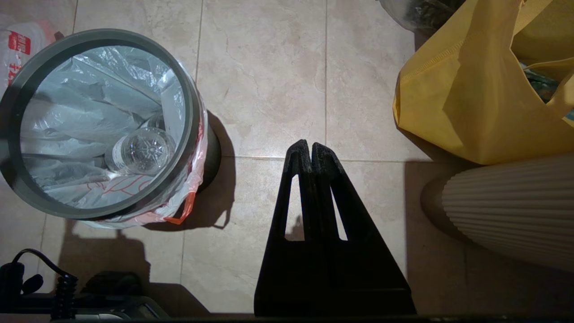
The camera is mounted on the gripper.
foreground pick, the spot at (x=72, y=172) vs the spot at (x=18, y=211) ... The spot at (x=72, y=172)
foreground pick, the ribbed cream post located at (x=511, y=202) vs the spot at (x=438, y=61) ... The ribbed cream post located at (x=511, y=202)
foreground pick, the spot at (x=64, y=56) vs the spot at (x=169, y=239) ... The spot at (x=64, y=56)
the spot at (x=448, y=165) range from camera ... 643 mm
camera depth of the spot at (x=422, y=289) ... 594 mm
estimated 3D distance, the spot at (x=422, y=289) to the ribbed cream post located at (x=511, y=202) ... 299 mm
line length the spot at (x=438, y=61) to the spot at (x=448, y=165) ... 243 mm
